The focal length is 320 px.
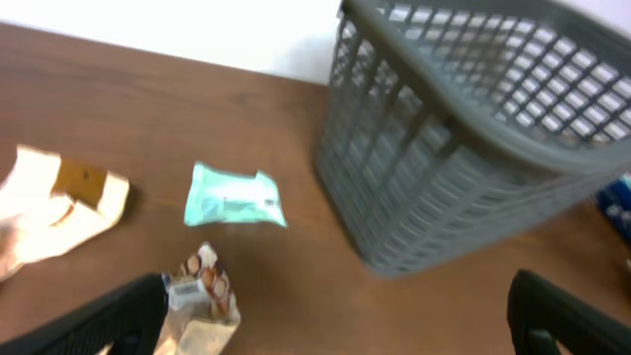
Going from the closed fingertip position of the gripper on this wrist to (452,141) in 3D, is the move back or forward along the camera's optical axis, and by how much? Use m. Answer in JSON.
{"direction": "forward", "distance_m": 0.118}

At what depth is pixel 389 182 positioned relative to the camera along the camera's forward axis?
300 millimetres

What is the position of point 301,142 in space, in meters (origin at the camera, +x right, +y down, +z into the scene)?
(-0.028, -0.060, 0.543)

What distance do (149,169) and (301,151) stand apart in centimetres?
22.6

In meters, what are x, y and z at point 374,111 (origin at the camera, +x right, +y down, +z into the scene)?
(0.052, -0.061, 0.295)

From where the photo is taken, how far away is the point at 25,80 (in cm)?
48.1

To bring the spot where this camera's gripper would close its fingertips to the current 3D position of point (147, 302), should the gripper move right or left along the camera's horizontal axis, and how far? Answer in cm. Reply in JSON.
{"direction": "left", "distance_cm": 4.3}

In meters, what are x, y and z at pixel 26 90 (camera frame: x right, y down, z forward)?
(-0.431, -0.129, 0.468)

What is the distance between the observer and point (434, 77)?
20.4 cm

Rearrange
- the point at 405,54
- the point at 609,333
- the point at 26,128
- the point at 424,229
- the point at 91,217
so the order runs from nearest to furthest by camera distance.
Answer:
the point at 609,333 → the point at 405,54 → the point at 424,229 → the point at 91,217 → the point at 26,128

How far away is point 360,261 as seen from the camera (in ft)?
1.381

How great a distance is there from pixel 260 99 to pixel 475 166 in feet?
1.499

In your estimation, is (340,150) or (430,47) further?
(430,47)

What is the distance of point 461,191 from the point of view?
23.4 centimetres

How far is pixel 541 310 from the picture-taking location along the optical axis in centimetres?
7.8

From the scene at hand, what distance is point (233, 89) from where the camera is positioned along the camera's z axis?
59.2cm

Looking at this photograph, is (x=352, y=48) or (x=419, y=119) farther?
(x=352, y=48)

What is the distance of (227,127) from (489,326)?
1.547 ft

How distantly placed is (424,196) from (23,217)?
14.77 inches

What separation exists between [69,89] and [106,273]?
32.8 cm

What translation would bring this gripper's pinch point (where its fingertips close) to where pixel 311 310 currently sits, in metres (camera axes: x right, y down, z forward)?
(-0.007, 0.117, 0.269)

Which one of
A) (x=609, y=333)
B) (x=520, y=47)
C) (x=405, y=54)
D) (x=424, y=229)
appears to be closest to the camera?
(x=609, y=333)

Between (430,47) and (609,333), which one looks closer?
(609,333)

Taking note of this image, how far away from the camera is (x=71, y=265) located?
13.02 inches

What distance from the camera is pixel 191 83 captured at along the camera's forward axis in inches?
22.63

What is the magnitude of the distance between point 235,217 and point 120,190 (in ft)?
0.422

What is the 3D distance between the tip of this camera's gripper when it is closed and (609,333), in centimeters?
6.7
